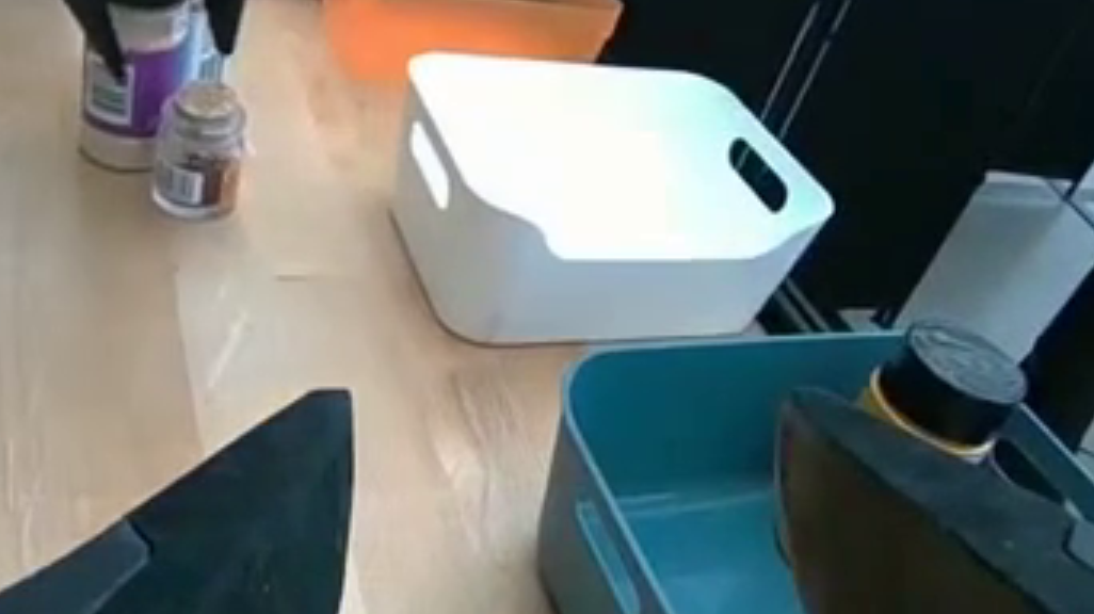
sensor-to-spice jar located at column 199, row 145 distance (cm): 48.4
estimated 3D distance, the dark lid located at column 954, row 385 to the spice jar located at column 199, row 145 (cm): 33.4
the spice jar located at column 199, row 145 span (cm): 6.2
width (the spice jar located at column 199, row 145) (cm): 4.0
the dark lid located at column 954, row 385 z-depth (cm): 35.5
